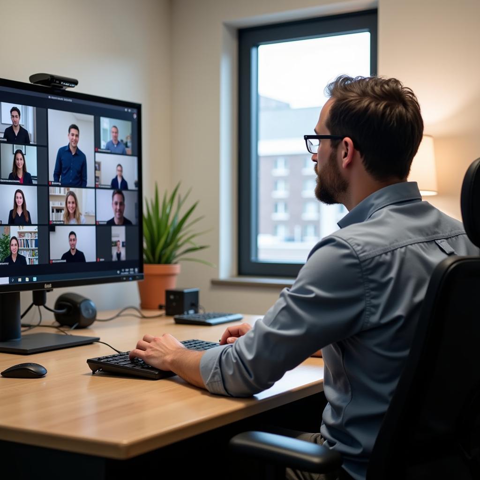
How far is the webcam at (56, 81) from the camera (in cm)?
183.3
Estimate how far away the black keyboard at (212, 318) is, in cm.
225.4
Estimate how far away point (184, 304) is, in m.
2.439
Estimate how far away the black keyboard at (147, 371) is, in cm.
147.0
